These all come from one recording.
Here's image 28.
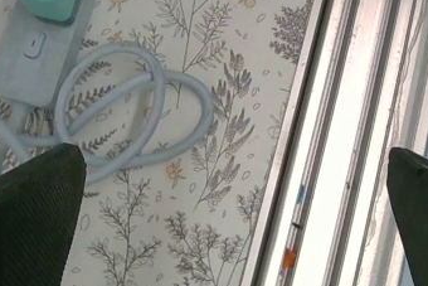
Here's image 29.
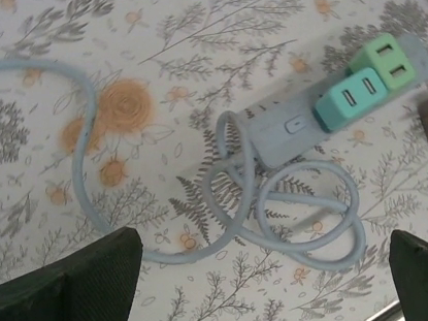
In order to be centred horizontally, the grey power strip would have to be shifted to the left.
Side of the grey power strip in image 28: left.
